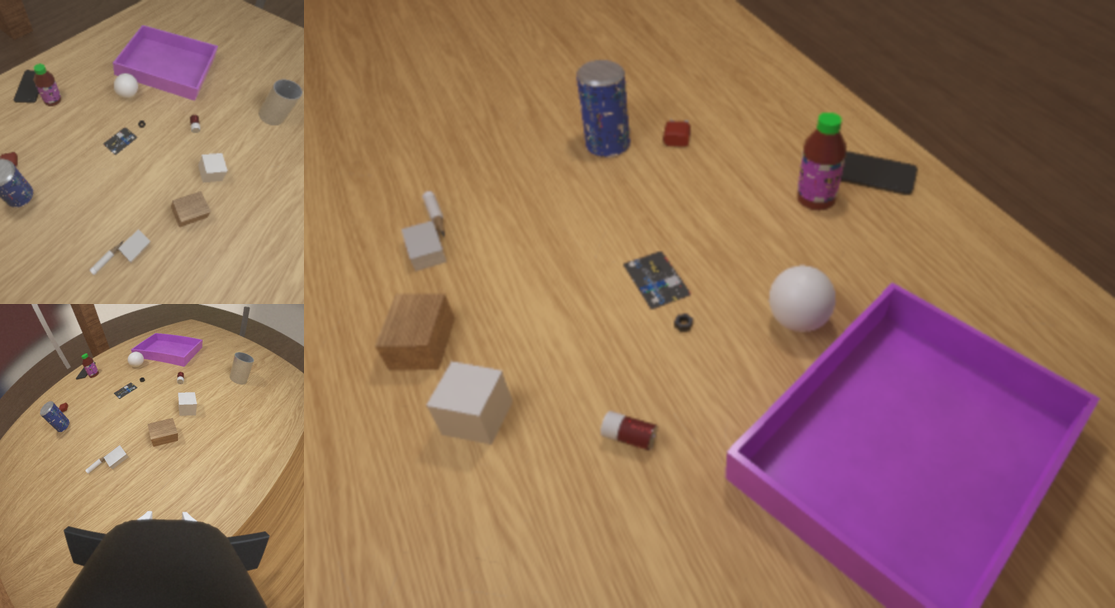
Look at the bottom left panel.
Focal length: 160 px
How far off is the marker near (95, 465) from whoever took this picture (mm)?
about 438 mm

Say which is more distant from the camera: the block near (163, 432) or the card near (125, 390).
the card

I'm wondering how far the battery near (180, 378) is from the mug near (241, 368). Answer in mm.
about 235 mm

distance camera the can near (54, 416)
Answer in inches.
about 18.6 in

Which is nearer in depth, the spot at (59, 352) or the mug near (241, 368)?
the mug near (241, 368)

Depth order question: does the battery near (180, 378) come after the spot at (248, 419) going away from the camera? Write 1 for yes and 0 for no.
1

